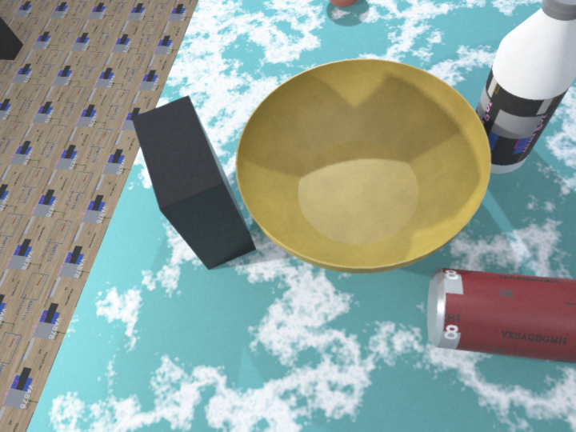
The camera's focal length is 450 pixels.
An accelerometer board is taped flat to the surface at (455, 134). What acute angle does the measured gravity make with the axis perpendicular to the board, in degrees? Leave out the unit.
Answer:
58
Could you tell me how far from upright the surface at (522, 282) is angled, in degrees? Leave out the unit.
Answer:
56
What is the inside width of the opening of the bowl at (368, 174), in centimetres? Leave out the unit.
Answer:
22.5
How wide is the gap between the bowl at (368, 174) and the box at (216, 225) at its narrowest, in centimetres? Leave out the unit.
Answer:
0.7
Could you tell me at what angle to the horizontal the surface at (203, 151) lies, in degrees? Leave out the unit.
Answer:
0
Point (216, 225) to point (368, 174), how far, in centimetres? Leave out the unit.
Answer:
18.0
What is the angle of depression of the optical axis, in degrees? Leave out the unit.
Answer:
62
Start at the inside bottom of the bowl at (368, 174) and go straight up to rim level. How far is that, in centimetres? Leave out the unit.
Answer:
7.1
